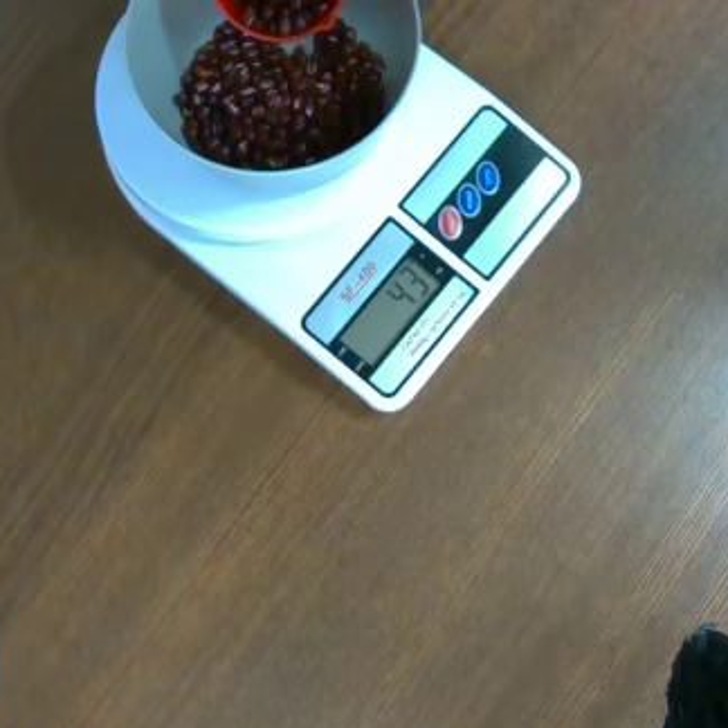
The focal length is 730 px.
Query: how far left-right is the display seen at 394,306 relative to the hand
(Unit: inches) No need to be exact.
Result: 1 to the right
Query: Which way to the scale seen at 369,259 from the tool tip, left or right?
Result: right
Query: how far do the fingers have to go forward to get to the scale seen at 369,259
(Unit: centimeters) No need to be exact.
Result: 27
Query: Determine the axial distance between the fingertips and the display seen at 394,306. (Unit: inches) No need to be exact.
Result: 10
